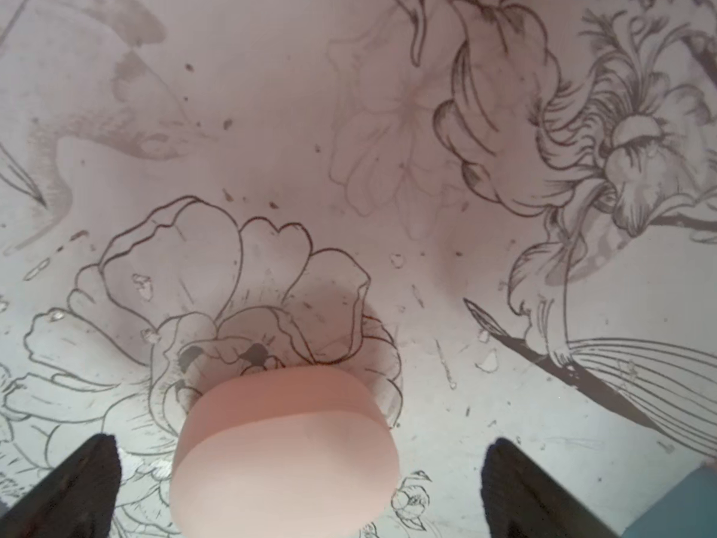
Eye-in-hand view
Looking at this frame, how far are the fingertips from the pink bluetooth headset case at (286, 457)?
0.2 inches.
